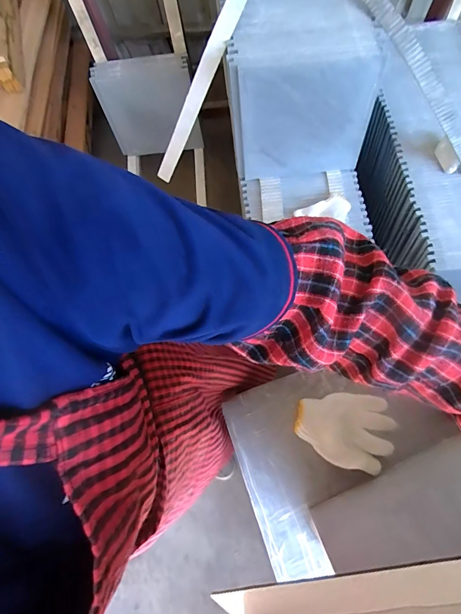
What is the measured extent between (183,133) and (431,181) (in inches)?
26.24

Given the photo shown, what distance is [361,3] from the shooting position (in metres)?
0.661

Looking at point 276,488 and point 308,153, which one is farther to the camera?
point 308,153

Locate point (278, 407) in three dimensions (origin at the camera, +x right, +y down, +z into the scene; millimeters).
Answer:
(88, 177, 638)

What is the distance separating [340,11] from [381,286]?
0.773 m

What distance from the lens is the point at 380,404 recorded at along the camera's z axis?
606 millimetres

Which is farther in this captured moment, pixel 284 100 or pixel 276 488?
pixel 284 100

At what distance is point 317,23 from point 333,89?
0.479 ft

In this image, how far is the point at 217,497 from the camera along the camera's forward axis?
1.192 metres

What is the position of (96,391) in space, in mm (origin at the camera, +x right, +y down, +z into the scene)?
(-79, 49, 217)

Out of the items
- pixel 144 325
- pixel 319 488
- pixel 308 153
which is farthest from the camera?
pixel 308 153

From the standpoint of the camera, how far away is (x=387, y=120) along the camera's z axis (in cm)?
92.4

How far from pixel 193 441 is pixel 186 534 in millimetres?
907

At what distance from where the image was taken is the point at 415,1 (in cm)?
121.3

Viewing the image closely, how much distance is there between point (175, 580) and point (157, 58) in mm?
1625

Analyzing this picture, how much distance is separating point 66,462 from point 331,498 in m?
0.531

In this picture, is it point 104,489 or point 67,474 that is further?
point 104,489

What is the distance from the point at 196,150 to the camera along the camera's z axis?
1.313m

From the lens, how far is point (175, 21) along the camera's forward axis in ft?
3.206

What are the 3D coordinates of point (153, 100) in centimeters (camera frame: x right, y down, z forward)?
(-27.5, -74.7, 122.0)

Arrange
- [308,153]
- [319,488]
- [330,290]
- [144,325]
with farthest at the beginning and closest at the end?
1. [308,153]
2. [319,488]
3. [330,290]
4. [144,325]

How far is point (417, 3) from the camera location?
3.974 feet

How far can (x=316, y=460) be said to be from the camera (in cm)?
60.6
